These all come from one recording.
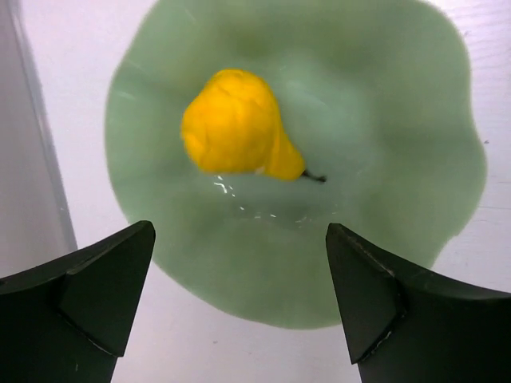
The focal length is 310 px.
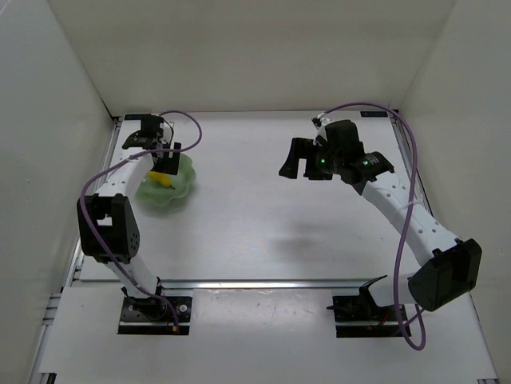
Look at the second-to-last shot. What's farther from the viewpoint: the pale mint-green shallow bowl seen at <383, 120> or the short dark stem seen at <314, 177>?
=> short dark stem
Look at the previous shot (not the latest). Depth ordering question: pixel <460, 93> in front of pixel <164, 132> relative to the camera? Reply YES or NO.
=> YES.
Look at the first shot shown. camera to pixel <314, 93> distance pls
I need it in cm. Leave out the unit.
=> 20.9
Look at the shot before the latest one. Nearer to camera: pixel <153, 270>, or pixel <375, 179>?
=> pixel <375, 179>
